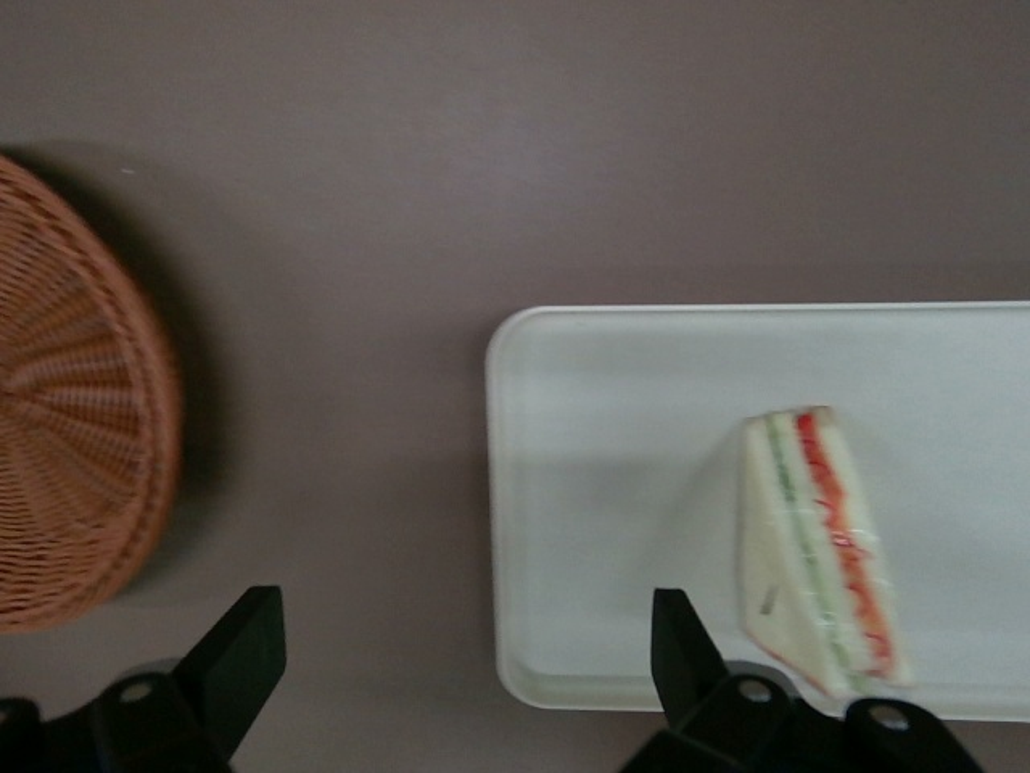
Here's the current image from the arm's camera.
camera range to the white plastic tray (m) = 0.372
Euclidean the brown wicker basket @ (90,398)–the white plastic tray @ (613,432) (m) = 0.315
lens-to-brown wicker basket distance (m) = 0.373
